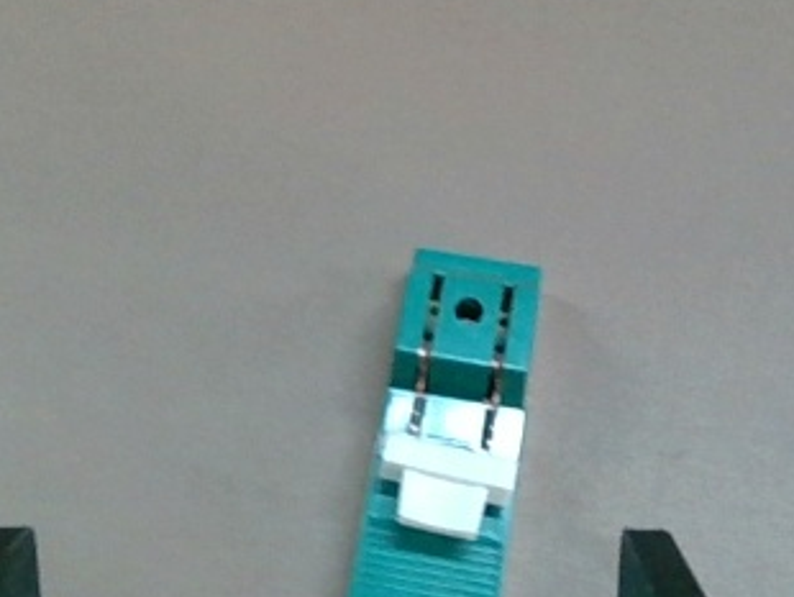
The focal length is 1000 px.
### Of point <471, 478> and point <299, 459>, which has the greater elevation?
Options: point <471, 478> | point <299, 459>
point <471, 478>

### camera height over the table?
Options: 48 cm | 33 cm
33 cm

